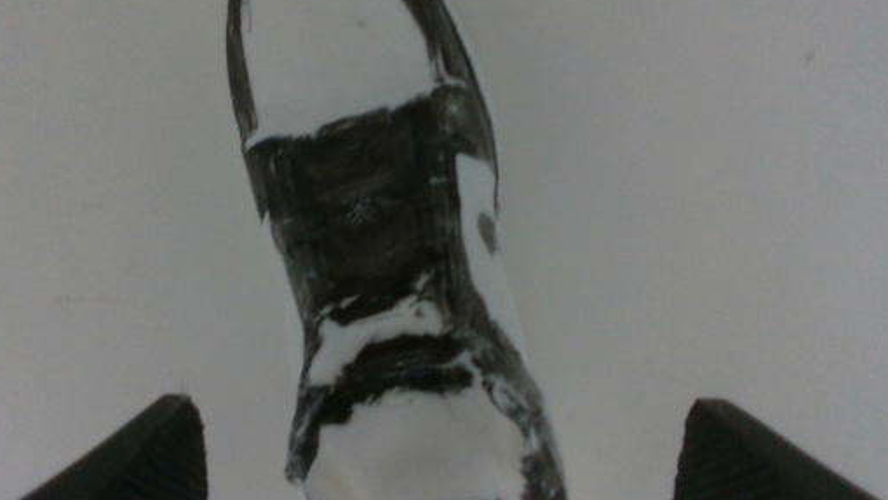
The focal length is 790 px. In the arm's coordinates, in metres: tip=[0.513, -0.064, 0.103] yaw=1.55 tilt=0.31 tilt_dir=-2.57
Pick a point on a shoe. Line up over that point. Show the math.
Shoe: pixel (387, 263)
Where the gripper would land: (455, 407)
Error right in the picture: about -0.015 m
Error up in the picture: about 0.024 m
Picture right, in the arm's axes = (cos(yaw), sin(yaw)) = (cos(1.55), sin(1.55)) = (0.021, 1.000)
Picture up, in the arm's axes = (-sin(yaw), cos(yaw)) = (-1.000, 0.021)
Move = error right * picture right + error up * picture up = -0.015 * (0.021, 1.000) + 0.024 * (-1.000, 0.021) = (-0.024, -0.014) m
New position = tip + move = (0.513, -0.064) + (-0.024, -0.014) = (0.489, -0.078) m
Length of the move = sqrt((-0.024)^2 + (-0.014)^2) = 0.028 m
Lined up already (within 0.02 m)? 0.028 >= 0.02, so no
